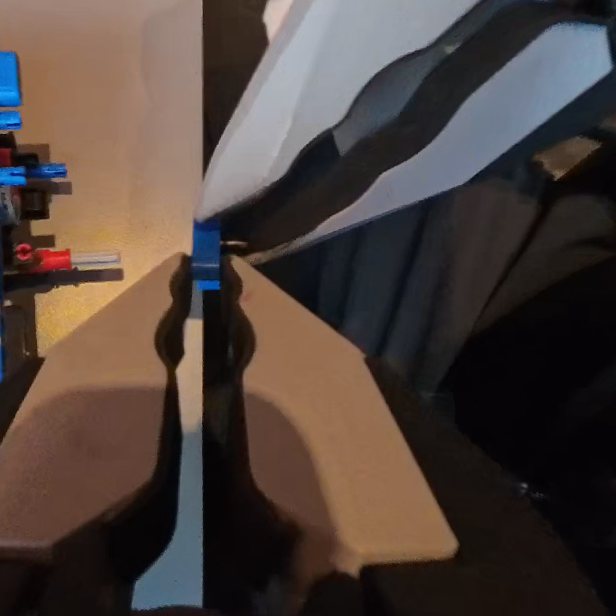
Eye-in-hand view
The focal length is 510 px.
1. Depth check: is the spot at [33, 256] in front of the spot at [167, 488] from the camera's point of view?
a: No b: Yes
a
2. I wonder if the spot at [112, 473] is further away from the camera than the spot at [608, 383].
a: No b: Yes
a
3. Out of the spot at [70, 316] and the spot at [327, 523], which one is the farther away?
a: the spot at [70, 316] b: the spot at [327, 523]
a
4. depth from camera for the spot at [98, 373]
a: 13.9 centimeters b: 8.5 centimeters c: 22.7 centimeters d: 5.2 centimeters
b
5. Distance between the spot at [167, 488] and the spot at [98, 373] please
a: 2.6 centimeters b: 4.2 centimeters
a
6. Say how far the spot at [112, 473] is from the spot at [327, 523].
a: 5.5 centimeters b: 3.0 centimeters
b
